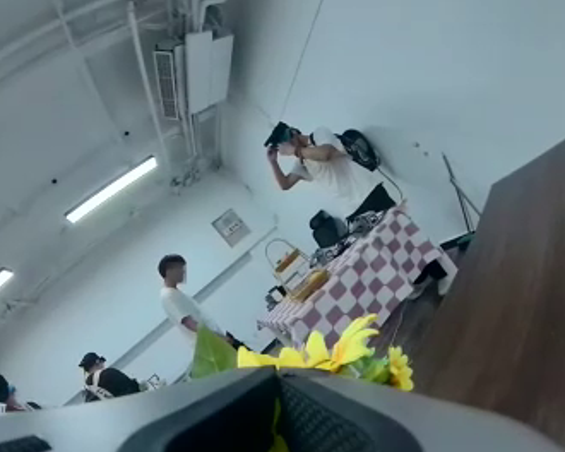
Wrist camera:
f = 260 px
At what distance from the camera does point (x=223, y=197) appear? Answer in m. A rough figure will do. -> 4.32
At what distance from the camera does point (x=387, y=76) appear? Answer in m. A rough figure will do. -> 1.58
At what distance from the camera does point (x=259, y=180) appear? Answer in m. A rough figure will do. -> 3.95
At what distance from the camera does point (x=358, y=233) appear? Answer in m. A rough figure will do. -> 1.45
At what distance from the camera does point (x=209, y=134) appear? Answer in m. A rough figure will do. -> 3.73
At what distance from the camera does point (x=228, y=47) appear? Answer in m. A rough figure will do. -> 2.16
